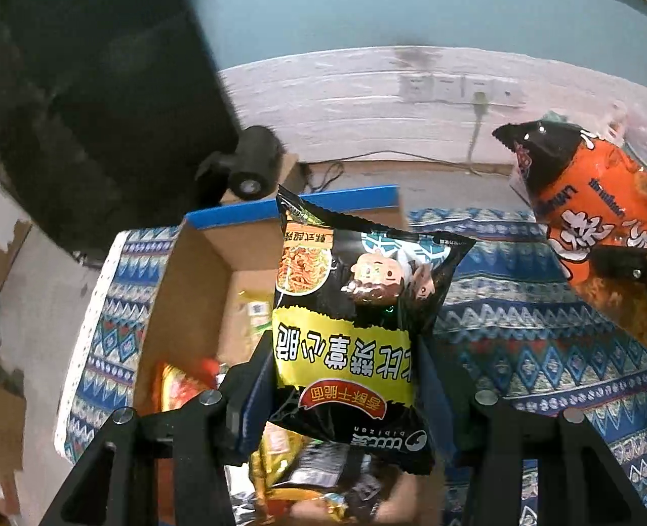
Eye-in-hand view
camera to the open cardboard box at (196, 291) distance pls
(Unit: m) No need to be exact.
About 0.31 m from the camera.
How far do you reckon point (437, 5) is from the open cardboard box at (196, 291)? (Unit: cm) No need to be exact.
Around 77 cm.
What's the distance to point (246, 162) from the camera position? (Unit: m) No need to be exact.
About 0.80 m.
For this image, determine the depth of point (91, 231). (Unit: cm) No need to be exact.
The camera is 61 cm from point (91, 231).
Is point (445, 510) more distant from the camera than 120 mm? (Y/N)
Y
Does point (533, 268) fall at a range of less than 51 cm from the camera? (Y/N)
Y
